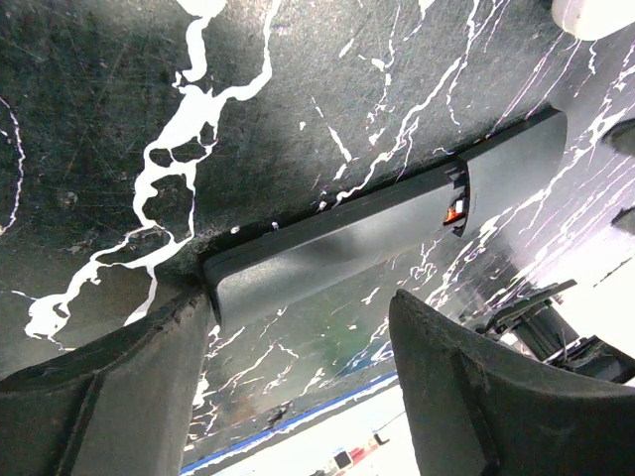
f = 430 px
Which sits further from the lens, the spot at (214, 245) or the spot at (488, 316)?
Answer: the spot at (488, 316)
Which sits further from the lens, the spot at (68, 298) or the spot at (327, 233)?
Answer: the spot at (327, 233)
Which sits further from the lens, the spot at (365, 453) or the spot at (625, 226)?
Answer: the spot at (365, 453)
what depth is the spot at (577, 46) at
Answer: 15.3 cm
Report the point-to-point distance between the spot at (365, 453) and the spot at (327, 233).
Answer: 85.0 cm
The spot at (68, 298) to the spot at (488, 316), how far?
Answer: 46.2 cm
